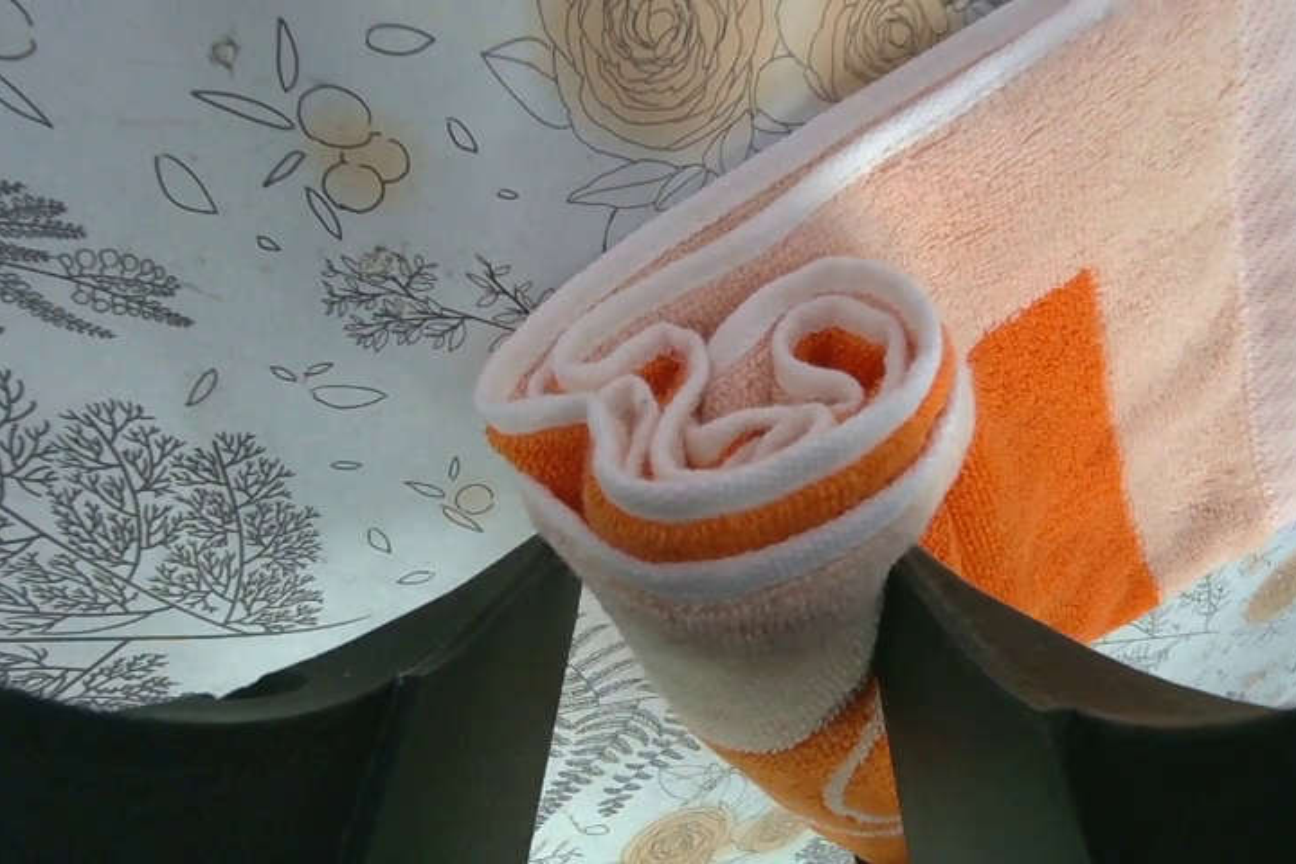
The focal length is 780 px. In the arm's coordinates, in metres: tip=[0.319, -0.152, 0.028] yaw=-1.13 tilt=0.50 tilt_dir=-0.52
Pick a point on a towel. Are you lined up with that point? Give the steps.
Towel: pixel (1088, 400)
Spot straight below the gripper: (720, 541)
Error right in the image ~ 0.097 m
Error up in the image ~ 0.005 m
Image right, in the arm's axes = (cos(yaw), sin(yaw)) = (cos(-1.13), sin(-1.13)) = (0.427, -0.904)
Image up, in the arm's axes = (-sin(yaw), cos(yaw)) = (0.904, 0.427)
Move = error right * image right + error up * image up = 0.097 * (0.427, -0.904) + 0.005 * (0.904, 0.427) = (0.046, -0.086) m
Target = tip + move = (0.319, -0.152) + (0.046, -0.086) = (0.365, -0.238) m
Length of the move = sqrt(0.046**2 + (-0.086)**2) = 0.098 m
Lined up (within 0.02 m)? 0.098 >= 0.02, so no
